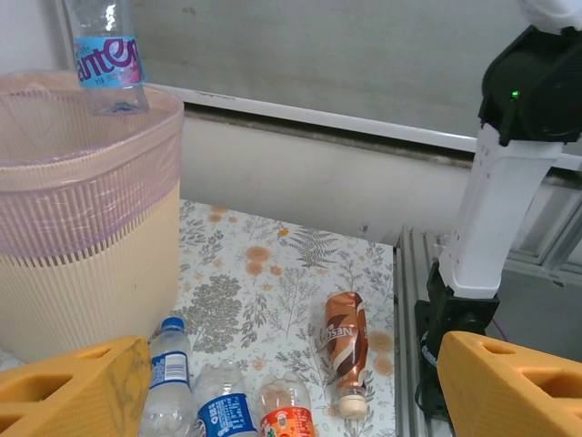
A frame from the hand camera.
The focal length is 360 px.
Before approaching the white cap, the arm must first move 7.2 centimetres to the right and 30.4 centimetres down.
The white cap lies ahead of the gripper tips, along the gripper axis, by 21.5 centimetres.
